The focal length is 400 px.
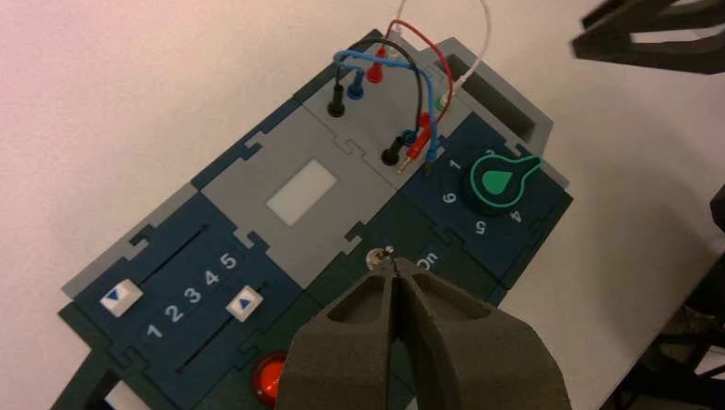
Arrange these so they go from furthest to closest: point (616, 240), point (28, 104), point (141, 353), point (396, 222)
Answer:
1. point (616, 240)
2. point (28, 104)
3. point (396, 222)
4. point (141, 353)

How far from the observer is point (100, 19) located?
40.1 cm

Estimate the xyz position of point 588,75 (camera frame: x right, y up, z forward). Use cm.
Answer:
(27.2, 15.6, 47.8)

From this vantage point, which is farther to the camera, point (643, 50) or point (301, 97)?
point (301, 97)

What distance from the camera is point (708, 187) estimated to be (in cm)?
45.5

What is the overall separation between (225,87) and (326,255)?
22.2 centimetres

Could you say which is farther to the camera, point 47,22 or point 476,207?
point 47,22

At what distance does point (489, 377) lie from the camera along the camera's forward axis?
0.070 metres

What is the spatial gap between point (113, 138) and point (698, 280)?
23.69 inches

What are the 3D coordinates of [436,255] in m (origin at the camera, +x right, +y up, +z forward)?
(0.054, -0.037, 0.292)

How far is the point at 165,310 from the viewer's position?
0.253m

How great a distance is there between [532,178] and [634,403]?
473mm

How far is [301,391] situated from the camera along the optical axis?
0.070 meters

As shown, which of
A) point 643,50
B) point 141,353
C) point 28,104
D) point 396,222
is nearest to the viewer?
point 643,50

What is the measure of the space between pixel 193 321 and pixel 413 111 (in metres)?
0.221

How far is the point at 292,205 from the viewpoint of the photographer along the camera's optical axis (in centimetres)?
28.6

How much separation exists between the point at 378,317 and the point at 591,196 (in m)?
0.416

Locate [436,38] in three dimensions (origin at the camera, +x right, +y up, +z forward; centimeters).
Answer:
(8.5, 19.1, 45.9)

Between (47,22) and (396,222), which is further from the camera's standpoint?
(47,22)

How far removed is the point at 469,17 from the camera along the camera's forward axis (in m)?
0.477

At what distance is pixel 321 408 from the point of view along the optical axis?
7.0 cm

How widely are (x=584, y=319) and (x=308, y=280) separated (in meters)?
0.281

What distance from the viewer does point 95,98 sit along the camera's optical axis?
0.377m
